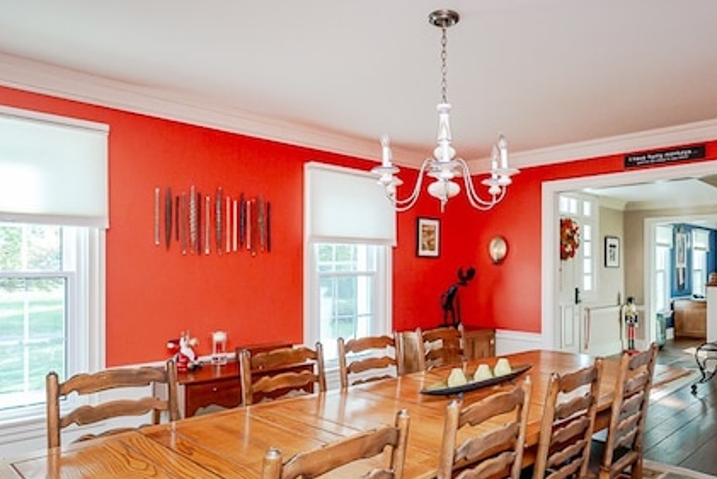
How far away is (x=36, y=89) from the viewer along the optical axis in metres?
3.29

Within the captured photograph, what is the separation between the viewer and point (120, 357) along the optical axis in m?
3.47

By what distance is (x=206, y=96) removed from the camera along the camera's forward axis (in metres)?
3.73

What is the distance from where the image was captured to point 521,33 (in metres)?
2.55

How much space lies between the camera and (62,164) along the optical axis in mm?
3326

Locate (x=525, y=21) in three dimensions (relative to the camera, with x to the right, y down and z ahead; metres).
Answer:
(0.76, -0.98, 2.43)

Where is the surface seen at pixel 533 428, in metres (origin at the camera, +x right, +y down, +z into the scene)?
(0.65, 0.70, 1.89)

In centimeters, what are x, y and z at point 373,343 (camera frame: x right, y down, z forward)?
(10, 60, 303)

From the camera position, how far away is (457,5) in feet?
7.61

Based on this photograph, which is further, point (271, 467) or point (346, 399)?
point (346, 399)

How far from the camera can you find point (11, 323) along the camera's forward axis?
10.6 feet

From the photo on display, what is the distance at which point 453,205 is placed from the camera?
574 centimetres

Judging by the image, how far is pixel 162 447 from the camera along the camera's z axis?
6.11 feet

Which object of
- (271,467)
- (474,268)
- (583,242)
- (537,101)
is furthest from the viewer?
(583,242)

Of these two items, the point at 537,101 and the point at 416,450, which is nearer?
the point at 416,450

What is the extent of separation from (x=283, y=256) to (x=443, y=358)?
155 cm

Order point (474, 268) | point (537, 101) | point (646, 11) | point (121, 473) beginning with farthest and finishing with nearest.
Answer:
point (474, 268) → point (537, 101) → point (646, 11) → point (121, 473)

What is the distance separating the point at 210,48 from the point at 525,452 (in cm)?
245

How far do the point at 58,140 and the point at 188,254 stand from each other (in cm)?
97

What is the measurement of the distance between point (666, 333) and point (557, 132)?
23.1 feet

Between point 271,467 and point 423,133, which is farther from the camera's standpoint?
point 423,133

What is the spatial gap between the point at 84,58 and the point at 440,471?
9.42ft

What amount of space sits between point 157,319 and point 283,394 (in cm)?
106
